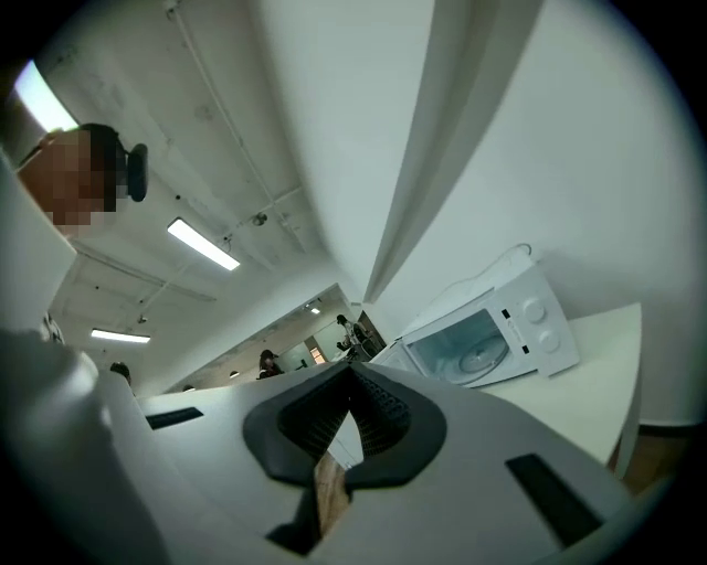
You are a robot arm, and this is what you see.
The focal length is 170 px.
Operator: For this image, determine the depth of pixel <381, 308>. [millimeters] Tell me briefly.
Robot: Relative to the camera, pixel <381, 308> sits at a depth of 2764 mm.
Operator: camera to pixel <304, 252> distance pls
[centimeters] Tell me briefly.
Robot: Relative to the camera, pixel <304, 252> sits at a depth of 354.8 cm.
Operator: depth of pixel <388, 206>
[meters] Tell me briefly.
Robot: From the lens, pixel <388, 206> is about 0.746 m away.
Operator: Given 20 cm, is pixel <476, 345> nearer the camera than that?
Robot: nope
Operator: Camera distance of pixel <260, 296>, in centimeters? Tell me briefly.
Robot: Measured from the camera, pixel <260, 296> is 322.4 cm away.
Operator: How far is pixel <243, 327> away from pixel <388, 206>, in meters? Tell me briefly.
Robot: Measured point to point, pixel <243, 327> and pixel <388, 206> are 3.580 m apart.
